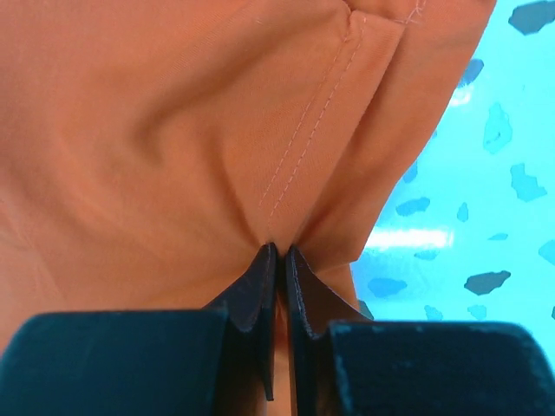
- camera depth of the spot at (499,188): 0.140 m.
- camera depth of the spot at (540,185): 0.139 m.
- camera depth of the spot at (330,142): 0.133 m.
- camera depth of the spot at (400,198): 0.144 m.
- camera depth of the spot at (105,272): 0.155 m.
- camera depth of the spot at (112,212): 0.145 m.
